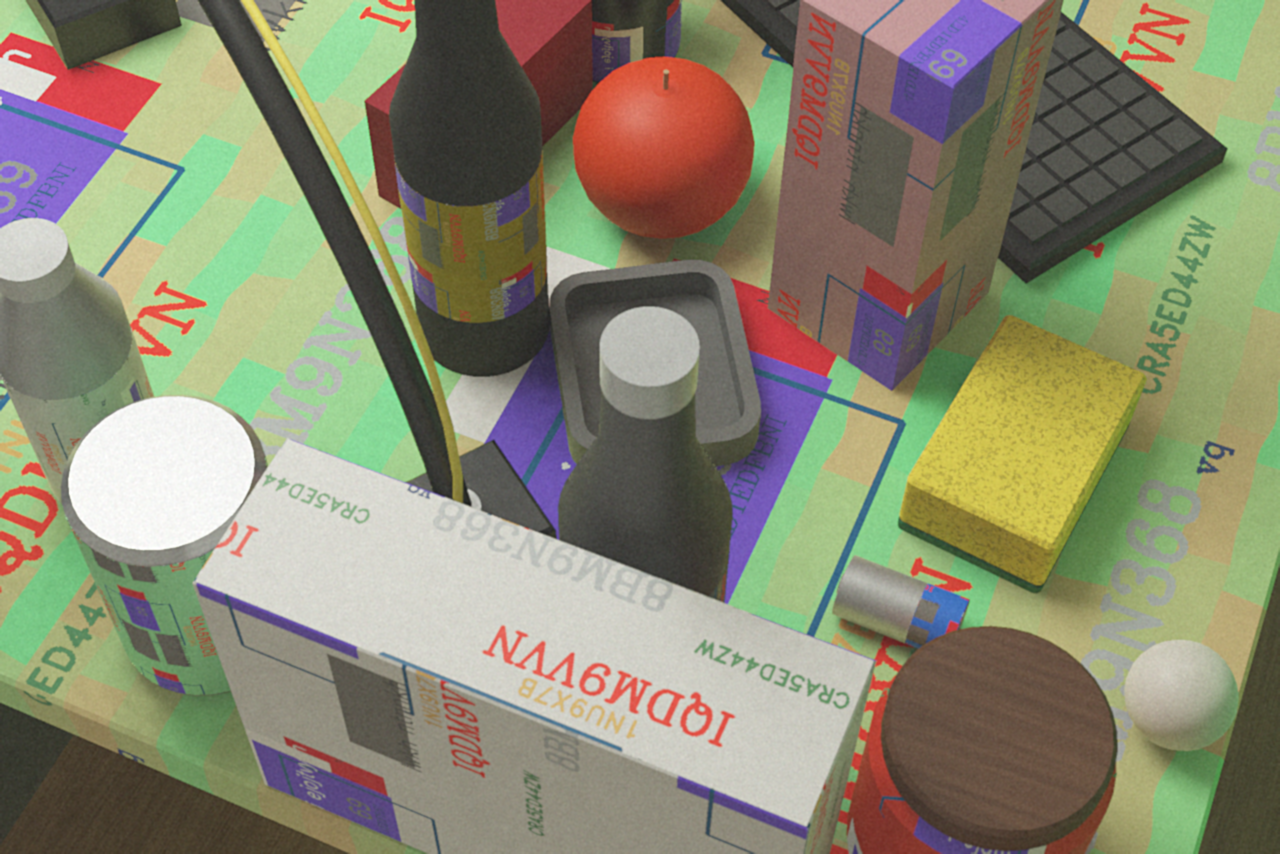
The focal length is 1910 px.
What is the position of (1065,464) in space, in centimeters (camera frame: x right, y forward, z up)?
(17.5, 78.6, -1.5)

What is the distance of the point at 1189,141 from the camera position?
918 millimetres

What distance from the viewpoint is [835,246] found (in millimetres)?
810

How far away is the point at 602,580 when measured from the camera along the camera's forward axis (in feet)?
2.019

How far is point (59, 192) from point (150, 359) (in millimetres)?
115

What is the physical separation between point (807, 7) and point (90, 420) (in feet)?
1.057

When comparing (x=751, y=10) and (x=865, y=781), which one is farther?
(x=751, y=10)

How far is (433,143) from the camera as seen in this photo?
0.737m

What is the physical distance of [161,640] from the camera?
0.722 meters

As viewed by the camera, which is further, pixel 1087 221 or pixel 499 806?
pixel 1087 221

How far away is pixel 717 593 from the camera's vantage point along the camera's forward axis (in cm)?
66.8

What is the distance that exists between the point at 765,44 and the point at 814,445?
247 millimetres

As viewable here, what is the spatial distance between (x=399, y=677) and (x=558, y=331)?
0.273 metres

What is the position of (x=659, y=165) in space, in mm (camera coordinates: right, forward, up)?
(9, 843, 115)

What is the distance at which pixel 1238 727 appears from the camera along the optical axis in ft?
5.391

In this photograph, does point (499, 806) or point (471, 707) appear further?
point (499, 806)

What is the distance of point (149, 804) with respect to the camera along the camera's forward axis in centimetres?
159.2
